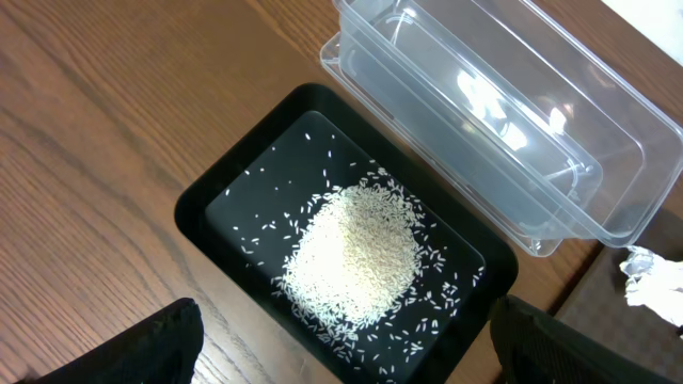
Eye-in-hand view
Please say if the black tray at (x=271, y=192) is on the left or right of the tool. Confirmed: left.
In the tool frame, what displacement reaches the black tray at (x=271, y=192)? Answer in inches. Move 2.8 in left, 3.1 in down and 9.3 in forward.
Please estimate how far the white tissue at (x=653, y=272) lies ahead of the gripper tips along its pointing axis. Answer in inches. 8.0 in forward.
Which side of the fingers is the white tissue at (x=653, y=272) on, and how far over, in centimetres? Roughly 30.9 cm right.
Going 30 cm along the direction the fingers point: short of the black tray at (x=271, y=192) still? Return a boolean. false
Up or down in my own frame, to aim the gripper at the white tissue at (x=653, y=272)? It's down in the gripper's frame.
